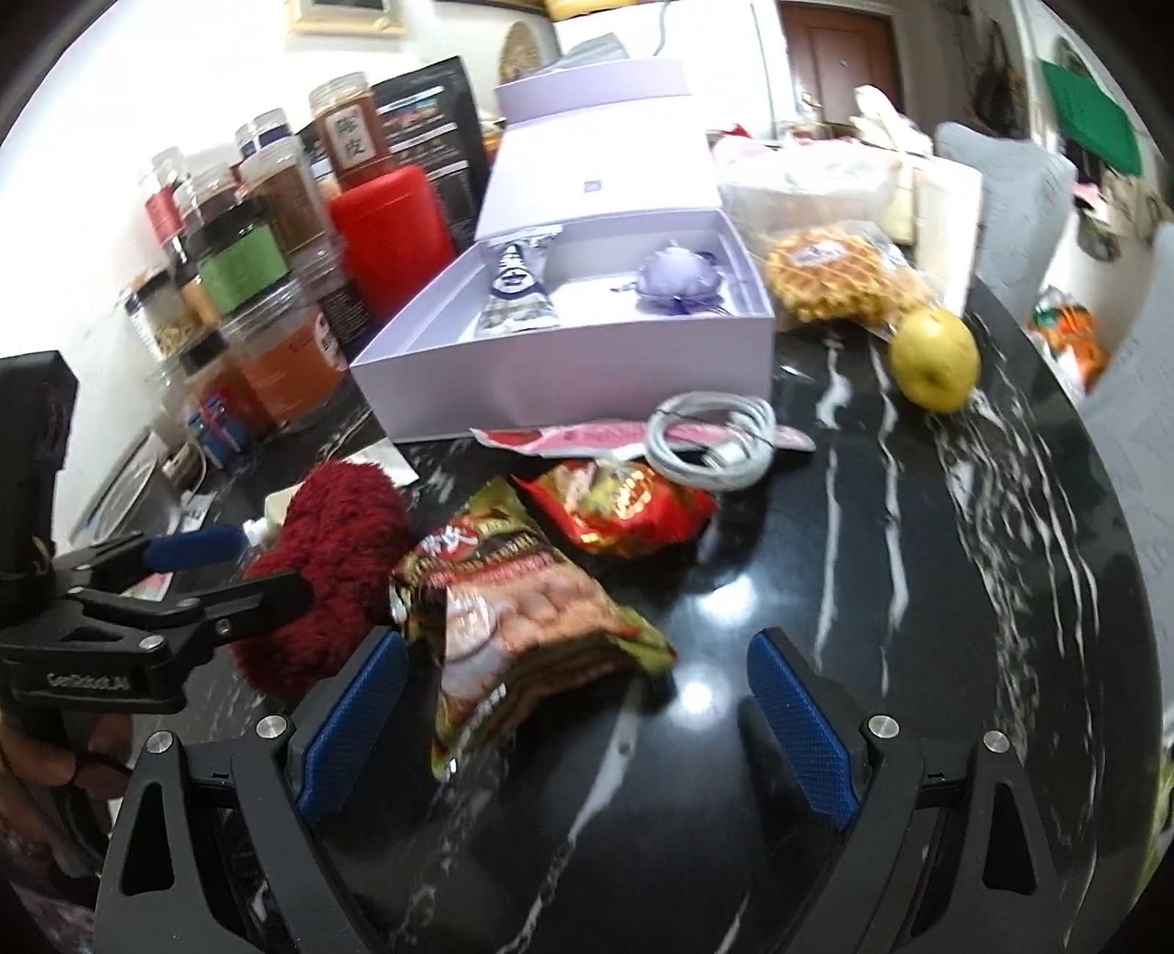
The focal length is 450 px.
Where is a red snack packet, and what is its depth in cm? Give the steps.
Pixel: (617, 508)
Endpoints: (537, 503), (711, 516)
Apparent size = √((711 - 537)² + (516 - 503)²) = 174 px
Physical size ≈ 6.2 cm
Distance from the camera = focal length · physical size / apparent size = 450 · 6.2 / 174 = 16.0 cm
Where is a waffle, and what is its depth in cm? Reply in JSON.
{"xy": [825, 273], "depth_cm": 23.0}
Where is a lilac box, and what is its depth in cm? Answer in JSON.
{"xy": [430, 379], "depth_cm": 22.3}
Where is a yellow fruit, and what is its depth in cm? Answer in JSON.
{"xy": [935, 362], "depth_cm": 15.9}
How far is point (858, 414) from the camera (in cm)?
19.8
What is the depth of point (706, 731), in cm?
12.3
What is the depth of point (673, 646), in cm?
14.5
